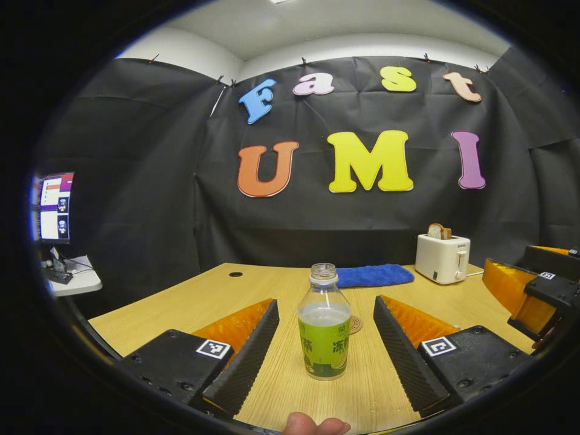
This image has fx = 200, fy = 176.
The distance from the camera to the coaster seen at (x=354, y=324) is 0.303 meters.
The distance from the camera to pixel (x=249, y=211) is 0.805 meters.
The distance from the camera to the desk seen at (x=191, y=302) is 0.408 meters.
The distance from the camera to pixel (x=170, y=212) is 0.756 meters.
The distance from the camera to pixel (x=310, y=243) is 0.722 meters.
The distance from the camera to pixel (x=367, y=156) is 0.668 meters.
